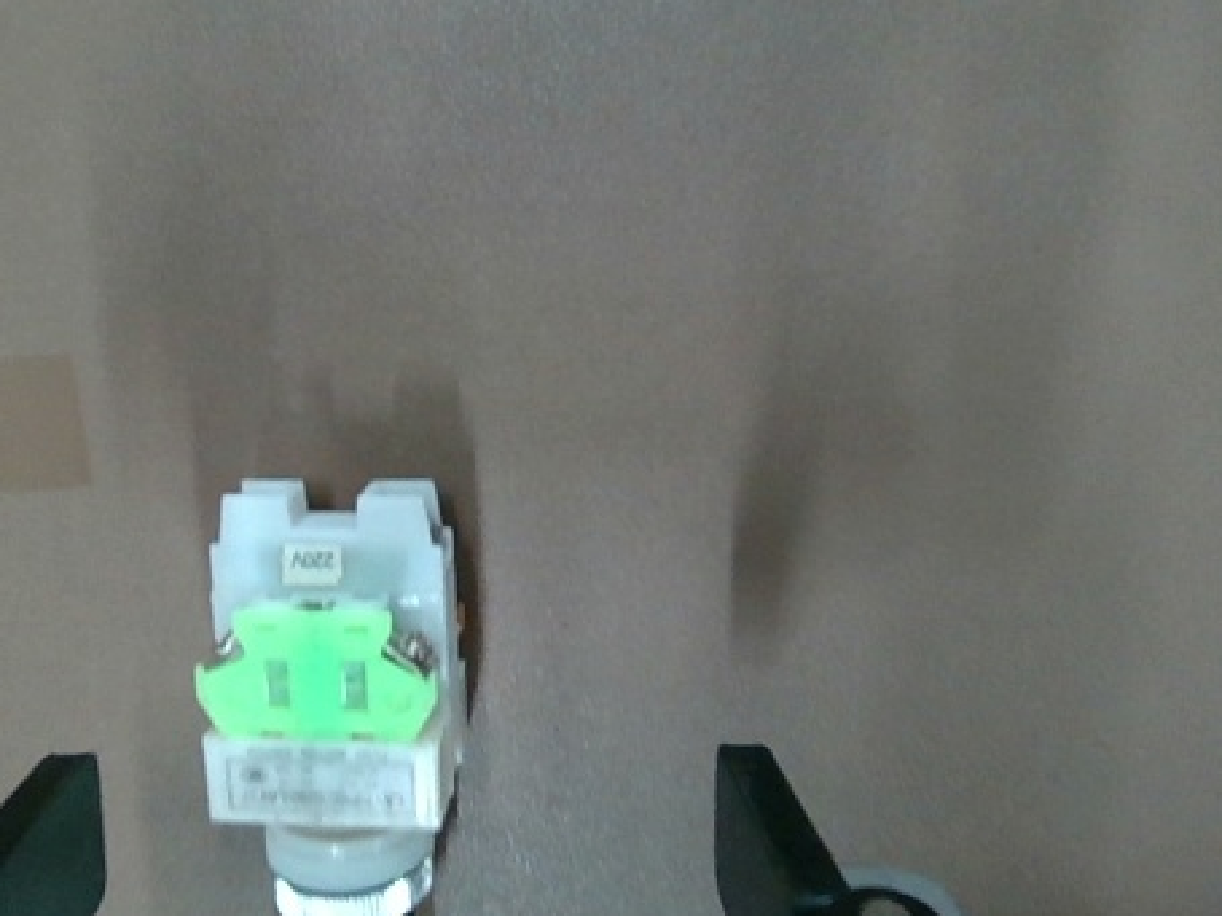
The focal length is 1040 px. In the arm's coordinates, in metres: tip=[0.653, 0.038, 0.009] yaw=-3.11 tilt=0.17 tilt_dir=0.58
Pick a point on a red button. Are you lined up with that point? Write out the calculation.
Red button: pixel (320, 758)
Going straight down, the gripper lands at: (415, 770)
Offset right in the picture ≈ -0.011 m
Offset up in the picture ≈ 0.008 m
Picture right, in the arm's axes = (cos(yaw), sin(yaw)) = (cos(-3.11), sin(-3.11)) = (-1.000, -0.032)
Picture up, in the arm's axes = (-sin(yaw), cos(yaw)) = (0.032, -1.000)
Move = offset right × picture right + offset up × picture up = -0.011 × (-1.000, -0.032) + 0.008 × (0.032, -1.000) = (0.011, -0.008) m
Goal = tip + move = (0.653, 0.038) + (0.011, -0.008) = (0.664, 0.030) m
Distance to move = √(0.011² + (-0.008)²) = 0.014 m
Lined up (within 0.02 m)? 0.014 < 0.02, so yes
